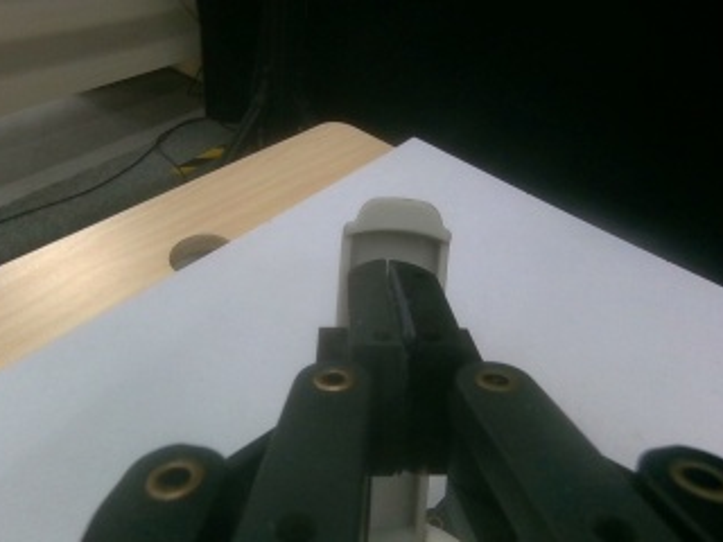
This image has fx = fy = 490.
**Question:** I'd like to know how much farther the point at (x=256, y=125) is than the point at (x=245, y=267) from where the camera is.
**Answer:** Depth difference is 1.05m.

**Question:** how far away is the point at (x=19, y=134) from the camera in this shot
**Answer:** Roughly 1.55m from the viewpoint.

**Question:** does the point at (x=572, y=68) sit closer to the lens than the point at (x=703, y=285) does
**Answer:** Nope.

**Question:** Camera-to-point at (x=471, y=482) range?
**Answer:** It's roughly 0.07m from the lens.

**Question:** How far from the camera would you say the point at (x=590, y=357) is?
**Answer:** Maybe 0.32m.

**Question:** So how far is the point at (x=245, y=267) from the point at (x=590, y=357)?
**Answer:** roughly 0.23m

